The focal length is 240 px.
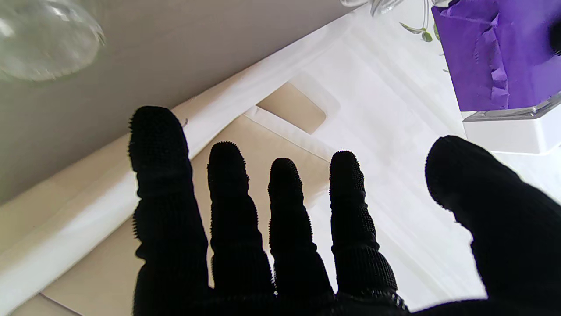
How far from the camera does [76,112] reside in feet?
0.876

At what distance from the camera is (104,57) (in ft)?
0.752

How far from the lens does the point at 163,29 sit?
250mm

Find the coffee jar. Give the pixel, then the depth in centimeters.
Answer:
(504, 62), 16.4 centimeters

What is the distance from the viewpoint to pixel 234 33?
1.139ft

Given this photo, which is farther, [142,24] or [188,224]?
[142,24]

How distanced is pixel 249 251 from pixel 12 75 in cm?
16.8

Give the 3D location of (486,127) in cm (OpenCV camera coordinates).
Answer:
(16.7, -2.4, 19.8)

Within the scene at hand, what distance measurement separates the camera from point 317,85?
0.520 meters

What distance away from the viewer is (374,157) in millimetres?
504

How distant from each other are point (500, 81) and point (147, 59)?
333 millimetres

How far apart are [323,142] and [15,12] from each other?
42.7cm

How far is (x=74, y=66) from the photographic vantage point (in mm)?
154

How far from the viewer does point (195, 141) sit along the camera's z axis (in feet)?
1.341

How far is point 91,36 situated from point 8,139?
18.8 cm

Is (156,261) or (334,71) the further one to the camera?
(334,71)

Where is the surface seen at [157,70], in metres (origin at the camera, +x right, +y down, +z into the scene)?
(-0.162, -0.108, 0.301)

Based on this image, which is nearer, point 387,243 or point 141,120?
point 141,120
